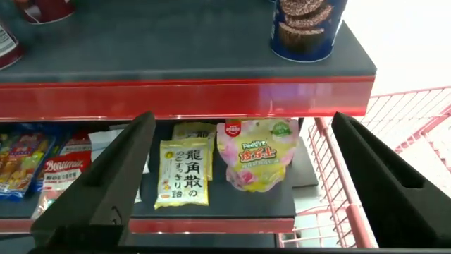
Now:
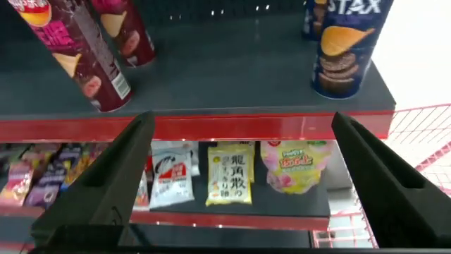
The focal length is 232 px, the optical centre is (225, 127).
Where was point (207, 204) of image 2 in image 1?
[156, 207]
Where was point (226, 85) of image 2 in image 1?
[159, 44]
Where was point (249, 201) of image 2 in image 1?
[205, 202]
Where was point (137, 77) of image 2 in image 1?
[39, 36]
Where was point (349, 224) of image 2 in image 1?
[314, 223]
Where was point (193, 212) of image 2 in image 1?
[140, 216]
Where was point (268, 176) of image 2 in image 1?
[227, 172]
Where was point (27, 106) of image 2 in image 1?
out of view
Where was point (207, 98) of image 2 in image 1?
[129, 59]
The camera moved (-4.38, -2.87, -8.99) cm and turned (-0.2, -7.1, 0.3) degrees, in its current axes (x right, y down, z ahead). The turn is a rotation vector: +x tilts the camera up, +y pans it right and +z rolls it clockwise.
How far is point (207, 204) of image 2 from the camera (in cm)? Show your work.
In image 1: (156, 207)
Lens distortion: small
Corrected for the turn = (156, 207) rotated by (0.2, 7.1, -0.3) degrees = (187, 204)
Disparity in x = 187 - 207 = -20 px
Pixels from centre = 187 - 225 = -38 px
Depth = (focal length × move right - pixels from centre × move ahead) / disparity = (232 × (-4.38) - (-38) × (-8.99)) / (-20) = (-1016.16 - 341.62) / (-20) = -1357.78 / (-20) = 67.9 cm
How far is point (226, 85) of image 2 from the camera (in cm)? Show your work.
In image 1: (159, 44)
Lens distortion: small
Corrected for the turn = (159, 44) rotated by (0.2, 7.1, -0.3) degrees = (189, 46)
Disparity in y = 46 - 85 = -39 px
Pixels from centre = 46 - 127 = -81 px
Depth = (focal length × move down - pixels from centre × move ahead) / disparity = (232 × (-2.87) - (-81) × (-8.99)) / (-39) = (-665.84 - 728.19) / (-39) = -1394.03 / (-39) = 35.7 cm
